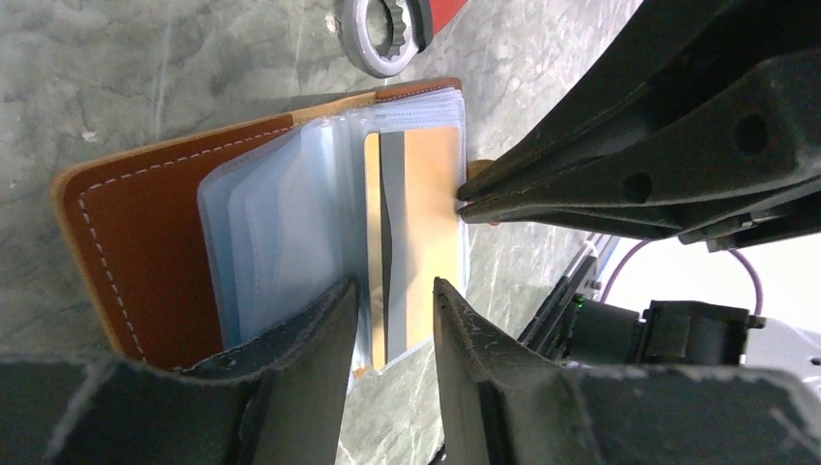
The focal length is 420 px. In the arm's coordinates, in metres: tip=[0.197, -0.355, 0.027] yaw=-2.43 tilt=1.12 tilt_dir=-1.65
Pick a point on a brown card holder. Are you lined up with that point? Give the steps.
Brown card holder: pixel (124, 196)
Spot straight below the gripper: (384, 282)
Gap right in the image ≈ -0.076 m
Gap up in the image ≈ 0.037 m
Image right, in the arm's axes = (cos(yaw), sin(yaw)) = (cos(-2.43), sin(-2.43)) = (-0.757, -0.653)
Image up, in the arm's axes = (-sin(yaw), cos(yaw)) = (0.653, -0.757)
Move = gap right × image right + gap up × image up = -0.076 × (-0.757, -0.653) + 0.037 × (0.653, -0.757) = (0.082, 0.022) m
Goal = tip + move = (0.197, -0.355) + (0.082, 0.022) = (0.279, -0.333) m
Distance to move = √(0.082² + 0.022²) = 0.085 m
Lined up (within 0.02 m)? 0.085 ≥ 0.02, so no
